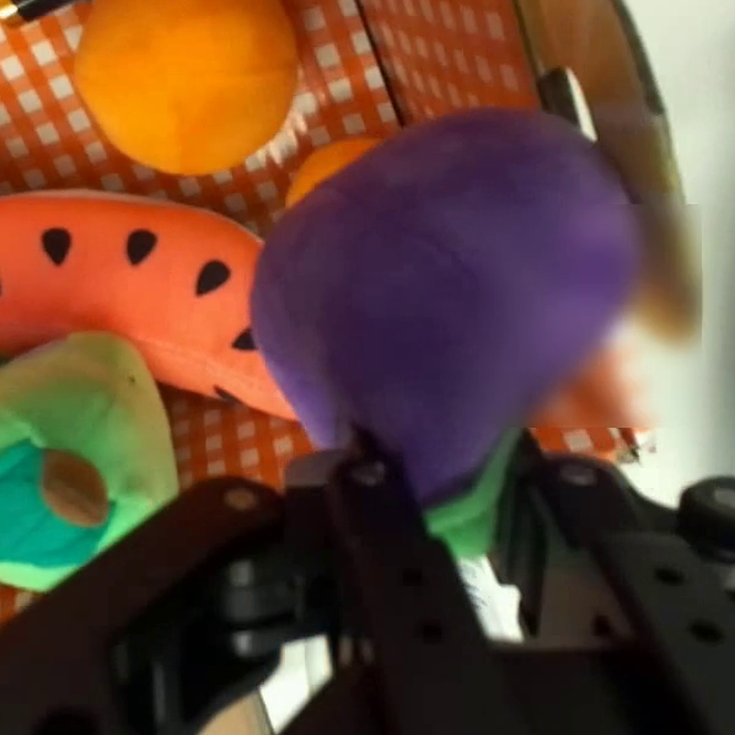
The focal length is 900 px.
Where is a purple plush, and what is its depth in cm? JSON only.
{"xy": [450, 263], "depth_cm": 13.2}
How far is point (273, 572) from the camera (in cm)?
11.9
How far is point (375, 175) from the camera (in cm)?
14.5
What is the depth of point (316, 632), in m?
0.13
